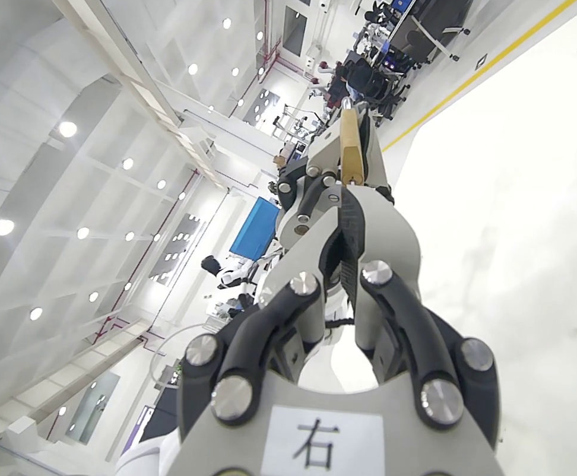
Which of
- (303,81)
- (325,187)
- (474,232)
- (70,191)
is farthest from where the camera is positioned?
(303,81)

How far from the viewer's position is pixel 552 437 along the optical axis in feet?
0.574

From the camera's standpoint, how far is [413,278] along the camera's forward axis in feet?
0.301

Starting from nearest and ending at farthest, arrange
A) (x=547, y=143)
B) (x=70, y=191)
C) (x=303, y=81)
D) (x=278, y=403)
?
(x=278, y=403), (x=547, y=143), (x=70, y=191), (x=303, y=81)

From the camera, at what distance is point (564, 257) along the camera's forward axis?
0.674 ft

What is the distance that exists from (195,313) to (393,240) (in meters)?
6.728

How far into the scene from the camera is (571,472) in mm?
156

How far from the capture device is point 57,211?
12.561ft

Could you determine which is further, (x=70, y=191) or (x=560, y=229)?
(x=70, y=191)

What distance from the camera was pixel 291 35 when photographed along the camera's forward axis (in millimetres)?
5773

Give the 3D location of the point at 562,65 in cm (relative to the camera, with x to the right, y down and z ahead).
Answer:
(31.8, -19.8, 25.8)

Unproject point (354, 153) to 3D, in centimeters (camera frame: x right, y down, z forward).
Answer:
(3.4, -4.3, 13.8)

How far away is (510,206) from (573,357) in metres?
0.165

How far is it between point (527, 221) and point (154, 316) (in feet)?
22.881

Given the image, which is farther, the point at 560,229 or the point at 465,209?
the point at 465,209

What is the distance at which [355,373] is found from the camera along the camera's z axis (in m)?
0.490

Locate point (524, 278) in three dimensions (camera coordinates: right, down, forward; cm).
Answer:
(21.9, 3.9, 23.8)

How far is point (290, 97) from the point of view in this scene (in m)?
6.018

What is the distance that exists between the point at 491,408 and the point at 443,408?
14 mm

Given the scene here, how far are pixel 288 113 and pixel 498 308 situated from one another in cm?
628.9

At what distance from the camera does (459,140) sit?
42.6 cm

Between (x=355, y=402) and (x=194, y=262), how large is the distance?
21.939 ft

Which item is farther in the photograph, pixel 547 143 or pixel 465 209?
pixel 465 209
